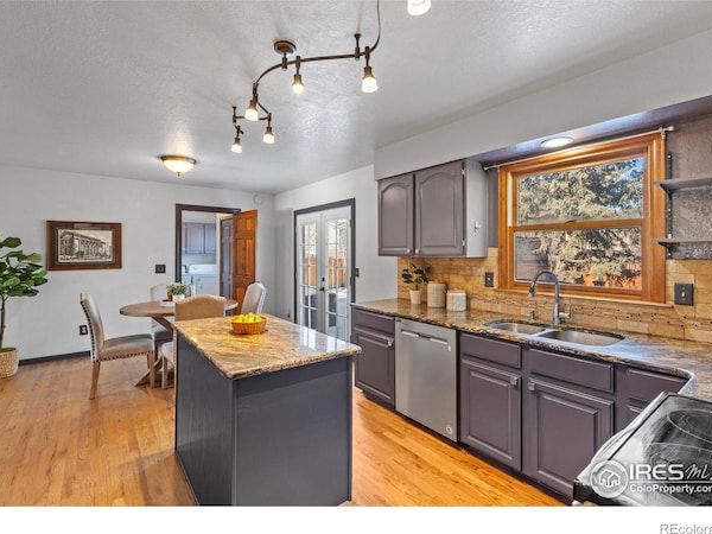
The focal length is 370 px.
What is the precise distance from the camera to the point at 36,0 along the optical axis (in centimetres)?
152

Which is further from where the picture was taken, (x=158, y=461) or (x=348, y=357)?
(x=158, y=461)

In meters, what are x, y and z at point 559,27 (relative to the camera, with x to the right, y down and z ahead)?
(0.93, -1.09, 1.67)

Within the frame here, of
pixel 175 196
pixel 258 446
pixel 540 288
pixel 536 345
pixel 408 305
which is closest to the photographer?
pixel 258 446

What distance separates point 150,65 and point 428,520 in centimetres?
245

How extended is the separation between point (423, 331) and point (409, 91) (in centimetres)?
166

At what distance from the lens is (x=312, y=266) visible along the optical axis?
5430mm

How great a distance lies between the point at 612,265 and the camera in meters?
2.36

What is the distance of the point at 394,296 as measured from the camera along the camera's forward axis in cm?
397

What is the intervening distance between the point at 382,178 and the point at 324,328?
2455 mm

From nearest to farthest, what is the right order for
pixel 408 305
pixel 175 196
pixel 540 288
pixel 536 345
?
pixel 536 345 < pixel 540 288 < pixel 408 305 < pixel 175 196

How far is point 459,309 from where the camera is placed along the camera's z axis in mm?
3029

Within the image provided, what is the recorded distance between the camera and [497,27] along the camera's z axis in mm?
1680

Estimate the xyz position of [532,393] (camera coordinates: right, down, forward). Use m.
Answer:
(1.01, 0.72, 2.10)

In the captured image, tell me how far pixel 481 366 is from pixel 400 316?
2.54 feet

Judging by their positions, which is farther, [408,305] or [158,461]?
[408,305]

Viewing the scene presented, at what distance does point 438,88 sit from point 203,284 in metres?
7.06

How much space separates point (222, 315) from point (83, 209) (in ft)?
9.30

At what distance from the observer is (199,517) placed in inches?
33.4

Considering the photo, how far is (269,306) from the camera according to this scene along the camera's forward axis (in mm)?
6293

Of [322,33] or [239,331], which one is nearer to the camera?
[322,33]

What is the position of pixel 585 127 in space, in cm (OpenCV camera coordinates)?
(132, -80, 212)

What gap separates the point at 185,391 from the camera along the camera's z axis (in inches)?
88.7
